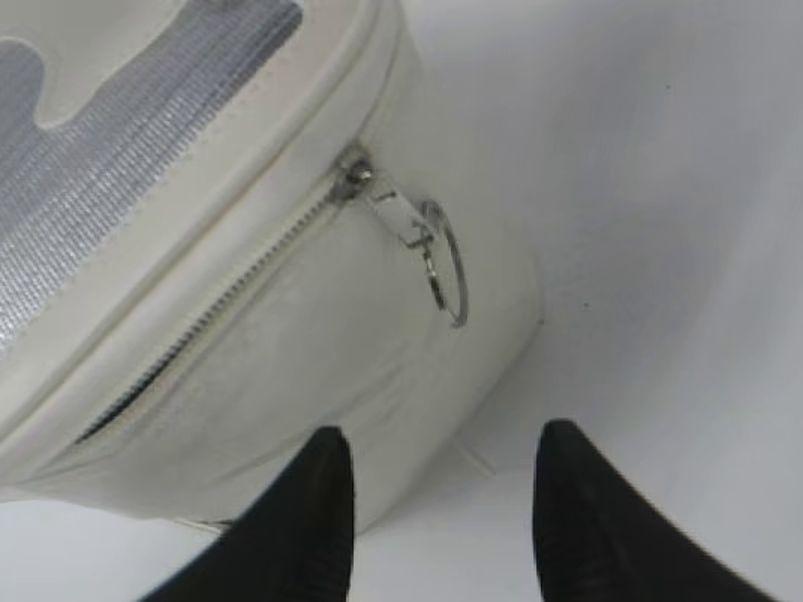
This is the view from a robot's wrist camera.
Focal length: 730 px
The gripper, to aim squarely at the bag seen at (x=240, y=246), must move in the image up.
The horizontal offset in the image from the tool tip to the bag seen at (x=240, y=246) is 4 cm left.
Only counting the approach direction, the bag seen at (x=240, y=246) is forward of the fingertip plane by 3 cm.
